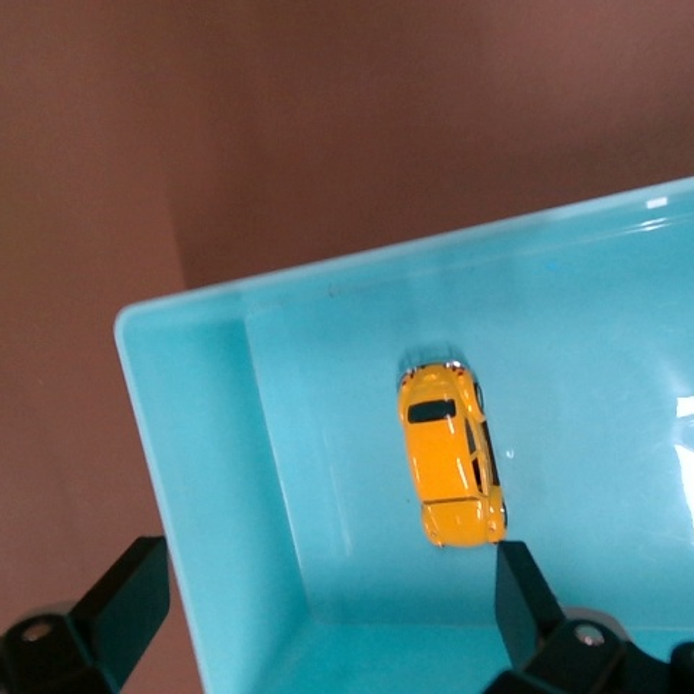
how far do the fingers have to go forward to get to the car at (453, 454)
~13.3 cm
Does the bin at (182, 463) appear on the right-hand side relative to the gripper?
no
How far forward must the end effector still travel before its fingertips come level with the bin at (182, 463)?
~12.7 cm
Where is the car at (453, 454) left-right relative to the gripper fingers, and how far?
5.4 cm to the right
